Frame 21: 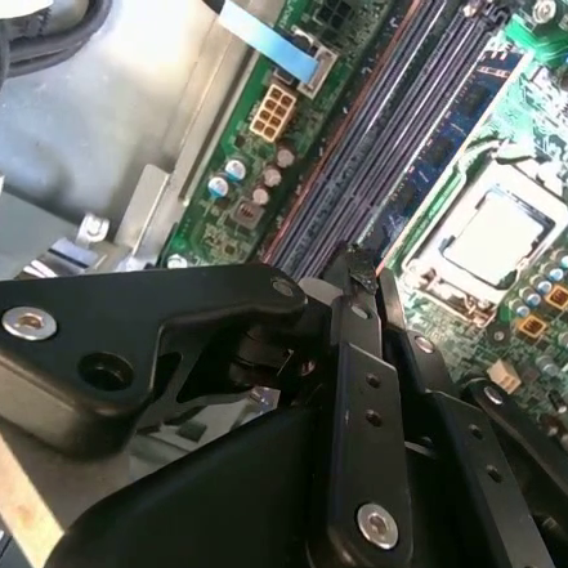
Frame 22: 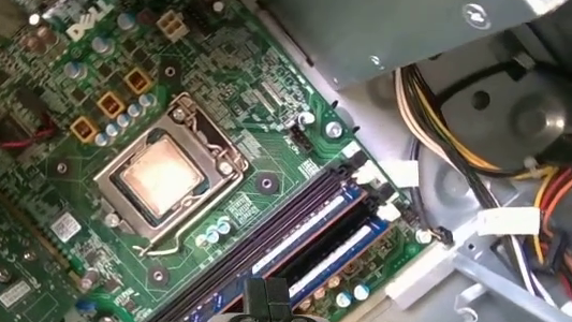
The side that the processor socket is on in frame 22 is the left.
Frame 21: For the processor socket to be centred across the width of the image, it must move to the left.
